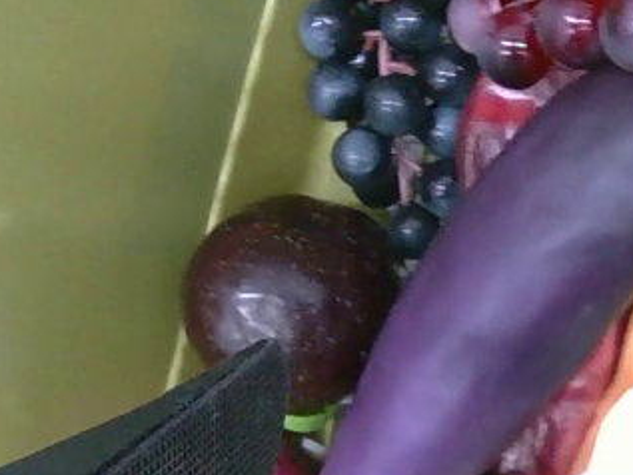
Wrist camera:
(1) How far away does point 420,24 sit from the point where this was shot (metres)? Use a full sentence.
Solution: From the lens, point 420,24 is about 0.250 metres away.
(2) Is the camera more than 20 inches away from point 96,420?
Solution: no
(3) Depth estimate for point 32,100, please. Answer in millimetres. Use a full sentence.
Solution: Point 32,100 appears at a camera distance of 219 millimetres.
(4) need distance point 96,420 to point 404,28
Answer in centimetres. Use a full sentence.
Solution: In the real scene, point 96,420 and point 404,28 are separated by 14.5 centimetres, point to point.
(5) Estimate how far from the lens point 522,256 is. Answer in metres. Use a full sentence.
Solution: Measured from the camera, point 522,256 is 0.193 metres away.
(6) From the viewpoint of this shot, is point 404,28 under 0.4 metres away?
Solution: yes
